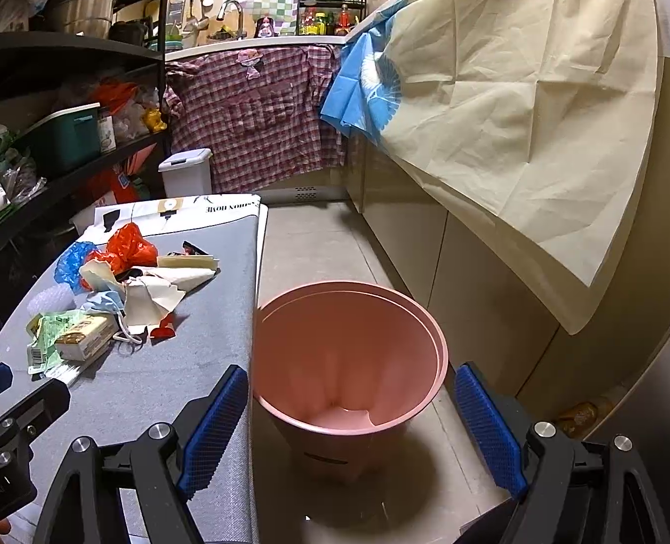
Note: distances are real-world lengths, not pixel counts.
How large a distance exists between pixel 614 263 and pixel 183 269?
17.63 inches

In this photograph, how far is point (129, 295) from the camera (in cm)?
29.1

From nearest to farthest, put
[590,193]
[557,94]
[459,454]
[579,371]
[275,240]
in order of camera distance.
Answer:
[590,193] < [557,94] < [579,371] < [459,454] < [275,240]

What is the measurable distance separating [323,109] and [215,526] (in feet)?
3.71

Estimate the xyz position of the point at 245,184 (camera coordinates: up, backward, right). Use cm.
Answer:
(40.3, -133.5, -41.3)

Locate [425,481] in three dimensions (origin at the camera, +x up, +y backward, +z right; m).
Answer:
(-0.366, -0.429, 0.155)

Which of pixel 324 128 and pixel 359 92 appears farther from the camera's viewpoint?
pixel 324 128

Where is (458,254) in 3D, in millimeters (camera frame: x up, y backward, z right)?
(31, -480, 205)

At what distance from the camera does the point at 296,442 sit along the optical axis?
0.30m

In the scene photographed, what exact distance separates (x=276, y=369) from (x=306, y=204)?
3.781 ft

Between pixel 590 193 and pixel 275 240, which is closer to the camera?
pixel 590 193

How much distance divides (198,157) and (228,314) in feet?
3.19

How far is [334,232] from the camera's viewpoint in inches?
48.40

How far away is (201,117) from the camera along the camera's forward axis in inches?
44.59

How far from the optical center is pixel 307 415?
522 mm

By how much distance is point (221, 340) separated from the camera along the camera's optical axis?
289 millimetres

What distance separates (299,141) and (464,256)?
1040 mm

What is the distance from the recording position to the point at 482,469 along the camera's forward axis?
43.1cm

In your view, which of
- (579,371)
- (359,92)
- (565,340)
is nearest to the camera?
(565,340)

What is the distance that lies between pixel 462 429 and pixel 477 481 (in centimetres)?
11.7

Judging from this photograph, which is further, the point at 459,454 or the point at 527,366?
the point at 459,454

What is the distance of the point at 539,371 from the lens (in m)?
0.30

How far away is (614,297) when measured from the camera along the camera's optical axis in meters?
0.22
